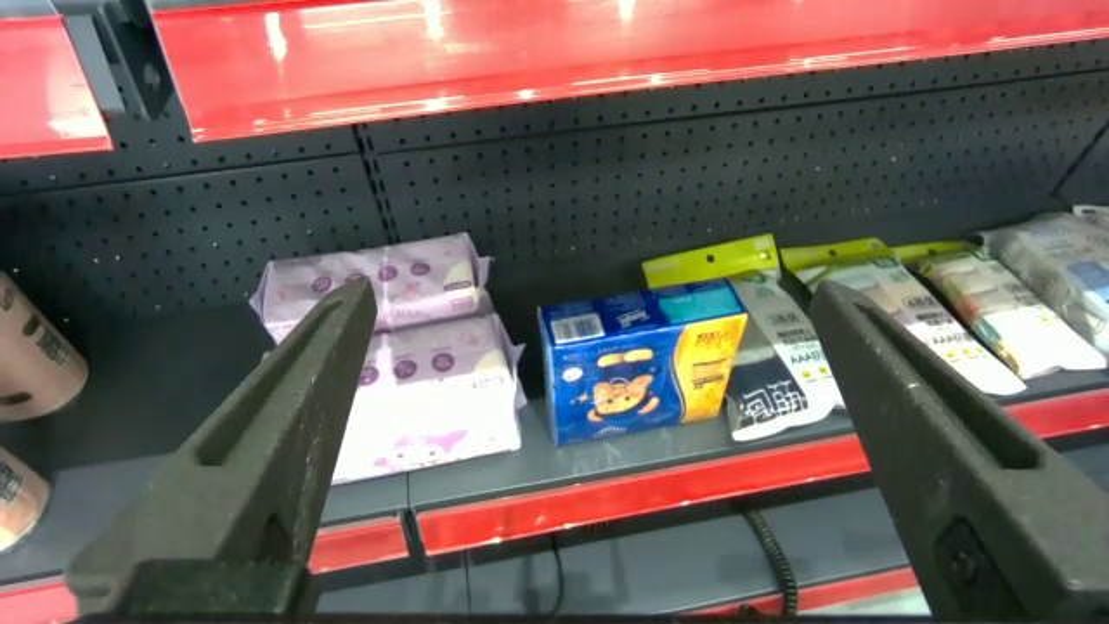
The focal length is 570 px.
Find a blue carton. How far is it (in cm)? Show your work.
Position in the image: (642, 363)
Edge pixels: (547, 376), (740, 346)
Size in pixels = √((740 - 547)² + (376 - 346)²) = 195 px
Actual size ≈ 16.5 cm
Depth = focal length × actual size / size in pixels = 570 × 16.5 / 195 = 48.2 cm
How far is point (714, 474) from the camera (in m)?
0.534
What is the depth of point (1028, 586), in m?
0.071
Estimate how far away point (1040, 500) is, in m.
0.075
